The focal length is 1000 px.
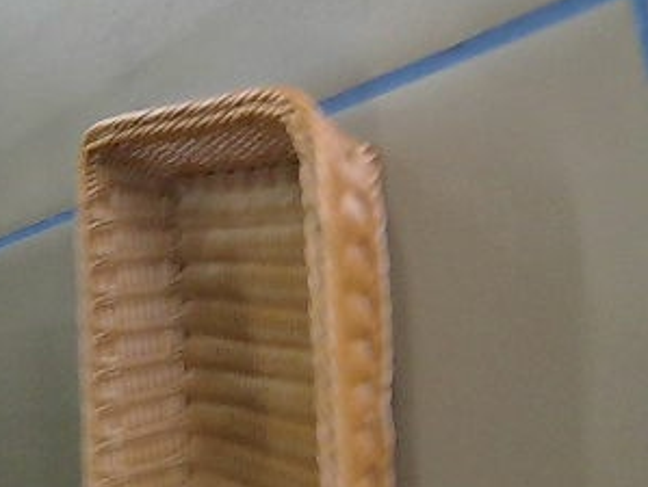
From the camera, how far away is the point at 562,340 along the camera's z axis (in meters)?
0.449

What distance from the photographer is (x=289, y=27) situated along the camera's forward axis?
56.7 centimetres

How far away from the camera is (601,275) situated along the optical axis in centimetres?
43.2

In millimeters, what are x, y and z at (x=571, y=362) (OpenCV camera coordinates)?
(104, 50, 446)

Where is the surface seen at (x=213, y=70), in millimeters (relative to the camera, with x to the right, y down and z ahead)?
(-70, -110, 626)

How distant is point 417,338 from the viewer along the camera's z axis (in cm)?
51.1

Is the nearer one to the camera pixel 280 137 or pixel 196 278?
pixel 280 137

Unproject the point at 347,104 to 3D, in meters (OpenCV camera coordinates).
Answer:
(0.013, -0.074, 0.537)

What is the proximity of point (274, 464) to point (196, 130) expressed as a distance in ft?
0.663

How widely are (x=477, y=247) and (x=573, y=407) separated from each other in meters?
0.082

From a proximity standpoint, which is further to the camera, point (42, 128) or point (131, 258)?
point (42, 128)

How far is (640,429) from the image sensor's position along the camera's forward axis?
16.75 inches

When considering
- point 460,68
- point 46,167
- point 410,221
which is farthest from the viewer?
point 46,167

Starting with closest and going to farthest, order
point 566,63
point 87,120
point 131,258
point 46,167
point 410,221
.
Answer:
1. point 566,63
2. point 410,221
3. point 131,258
4. point 87,120
5. point 46,167

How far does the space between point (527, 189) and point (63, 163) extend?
44.9cm

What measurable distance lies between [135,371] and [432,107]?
276 millimetres

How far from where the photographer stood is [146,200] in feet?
2.111

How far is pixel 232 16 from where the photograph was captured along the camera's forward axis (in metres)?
0.606

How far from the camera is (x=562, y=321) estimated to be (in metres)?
0.448

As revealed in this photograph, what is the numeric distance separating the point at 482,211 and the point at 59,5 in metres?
0.452

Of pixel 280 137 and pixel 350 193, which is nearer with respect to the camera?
pixel 350 193

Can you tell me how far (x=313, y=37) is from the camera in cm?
55.3

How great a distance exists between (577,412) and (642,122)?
126 millimetres
